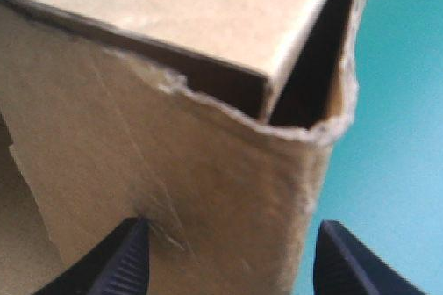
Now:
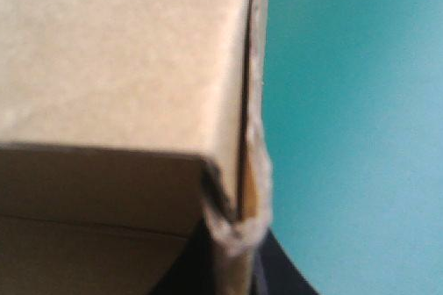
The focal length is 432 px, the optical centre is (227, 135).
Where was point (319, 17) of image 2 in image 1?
[396, 19]
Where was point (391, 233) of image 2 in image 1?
[435, 244]
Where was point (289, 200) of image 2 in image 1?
[339, 194]
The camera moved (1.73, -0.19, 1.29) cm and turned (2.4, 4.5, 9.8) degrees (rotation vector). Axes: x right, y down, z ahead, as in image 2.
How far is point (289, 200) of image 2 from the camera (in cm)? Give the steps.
Match in image 1: (339, 194)
Lens distortion: small
Without the rotation = (339, 194) rotated by (-2.4, -4.5, -9.8) degrees = (314, 194)
Disparity in x = 314 - 289 = 25 px
Pixels from centre = 314 - 227 = 87 px
Depth = (focal length * move right - pixels from centre * move ahead) / disparity = (432 * 1.73 - 87 * 1.29) / 25 = (747.36 - 112.23) / 25 = 635.13 / 25 = 25.4 cm
